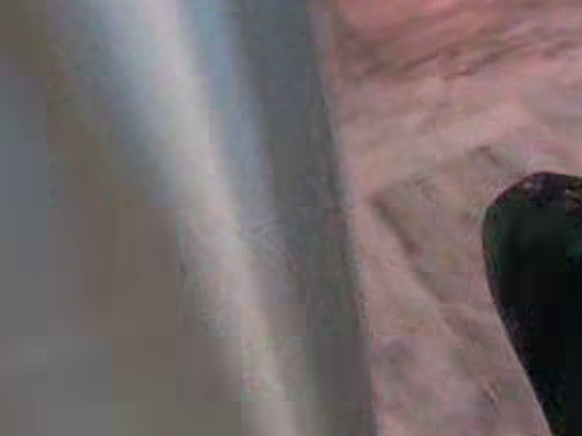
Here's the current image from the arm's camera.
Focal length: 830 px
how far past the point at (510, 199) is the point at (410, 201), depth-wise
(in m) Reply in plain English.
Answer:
By about 1.09 m.
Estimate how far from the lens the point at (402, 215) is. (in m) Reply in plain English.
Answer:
About 1.18 m from the camera.
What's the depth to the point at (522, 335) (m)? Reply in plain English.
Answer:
Roughly 0.10 m.
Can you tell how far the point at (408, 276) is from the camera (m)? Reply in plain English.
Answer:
Estimated at 1.10 m.
